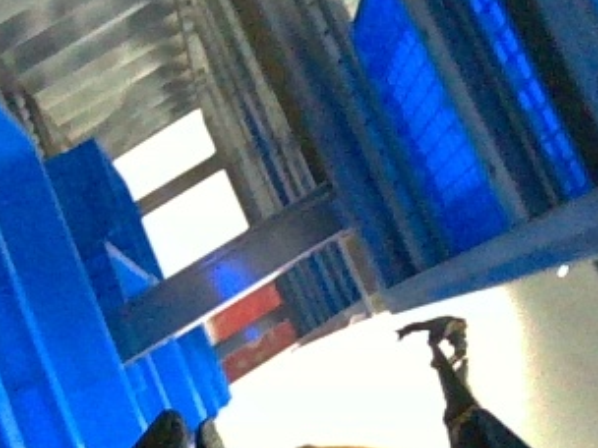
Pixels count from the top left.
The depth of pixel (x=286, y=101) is 86.4 cm.
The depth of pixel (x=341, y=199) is 80.9 cm.
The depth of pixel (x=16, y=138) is 72.4 cm.
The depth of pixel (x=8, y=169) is 73.0 cm.
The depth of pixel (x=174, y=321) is 85.3 cm.
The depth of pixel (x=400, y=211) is 75.8 cm.
